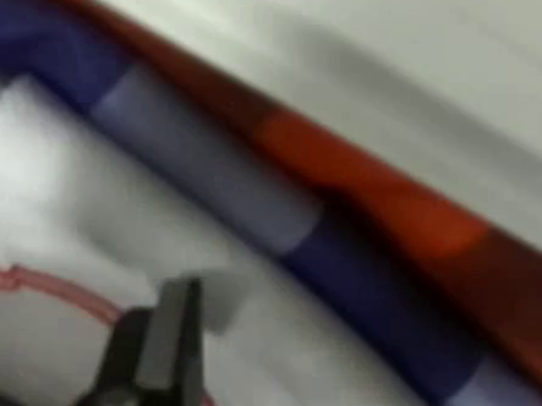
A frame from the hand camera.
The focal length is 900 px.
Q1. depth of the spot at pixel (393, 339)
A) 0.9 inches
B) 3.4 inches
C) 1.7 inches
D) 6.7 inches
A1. D)

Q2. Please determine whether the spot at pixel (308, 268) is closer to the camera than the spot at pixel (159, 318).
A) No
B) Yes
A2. A)

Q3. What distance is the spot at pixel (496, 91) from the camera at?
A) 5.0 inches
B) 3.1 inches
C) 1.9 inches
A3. A)

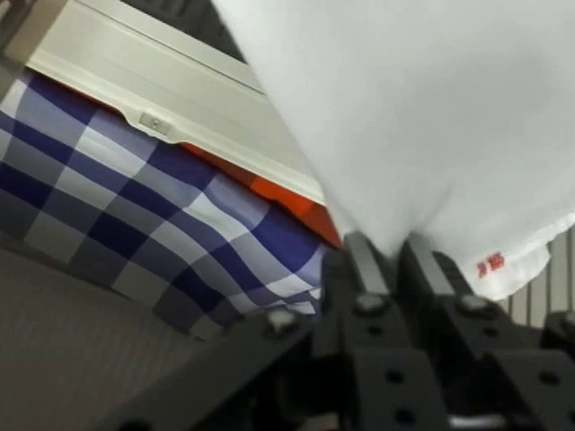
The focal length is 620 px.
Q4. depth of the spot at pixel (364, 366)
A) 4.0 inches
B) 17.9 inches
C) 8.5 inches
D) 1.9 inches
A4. A)

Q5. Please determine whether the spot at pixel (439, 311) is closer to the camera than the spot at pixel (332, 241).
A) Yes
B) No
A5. A)

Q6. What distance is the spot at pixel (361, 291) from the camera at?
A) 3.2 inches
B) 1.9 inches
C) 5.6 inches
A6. C)

